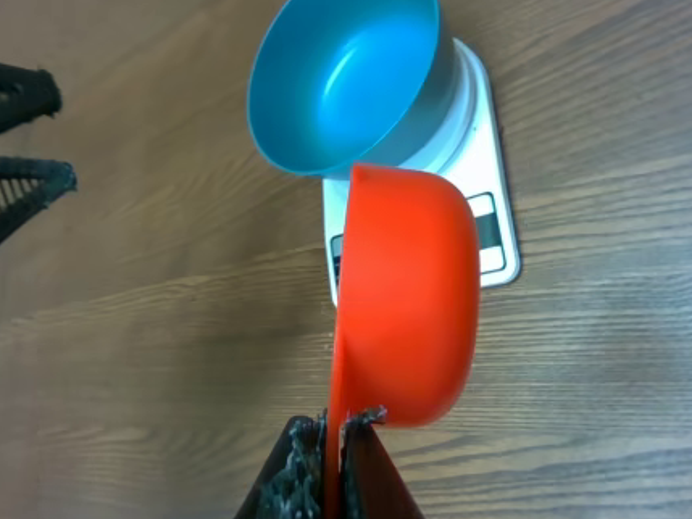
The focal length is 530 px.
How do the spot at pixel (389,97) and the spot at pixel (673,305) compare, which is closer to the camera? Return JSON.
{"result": "spot at pixel (673,305)"}
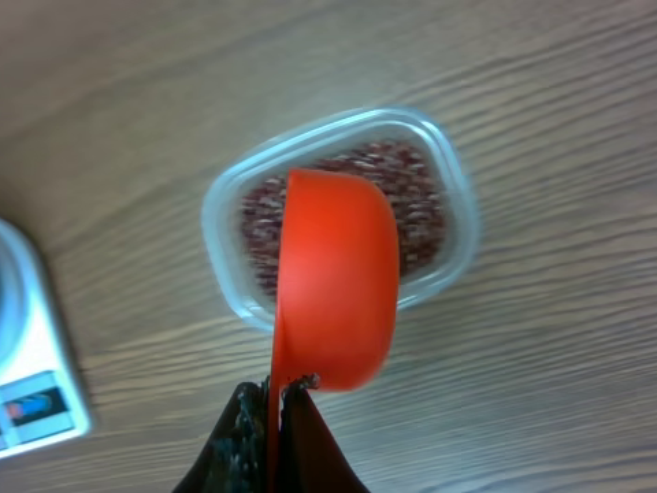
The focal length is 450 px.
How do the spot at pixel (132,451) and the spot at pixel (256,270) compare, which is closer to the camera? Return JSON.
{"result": "spot at pixel (256,270)"}
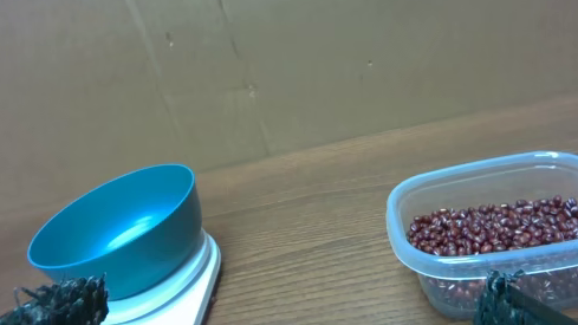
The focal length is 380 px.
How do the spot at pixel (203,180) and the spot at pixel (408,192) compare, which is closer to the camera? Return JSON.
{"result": "spot at pixel (408,192)"}
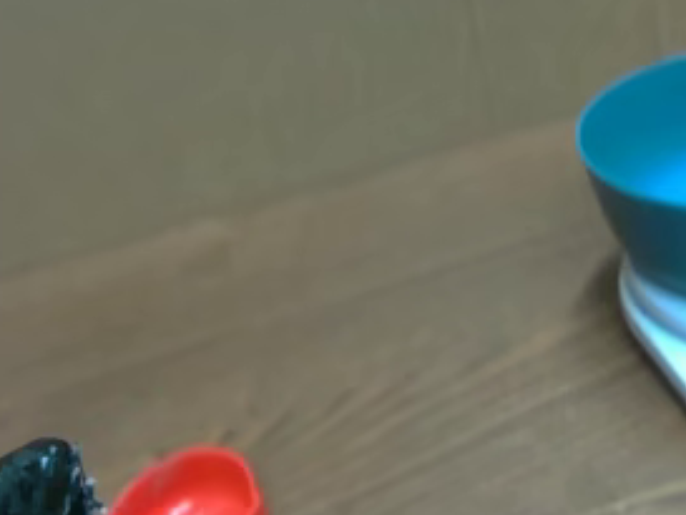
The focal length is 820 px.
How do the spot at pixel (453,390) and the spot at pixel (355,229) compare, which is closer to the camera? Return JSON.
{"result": "spot at pixel (453,390)"}
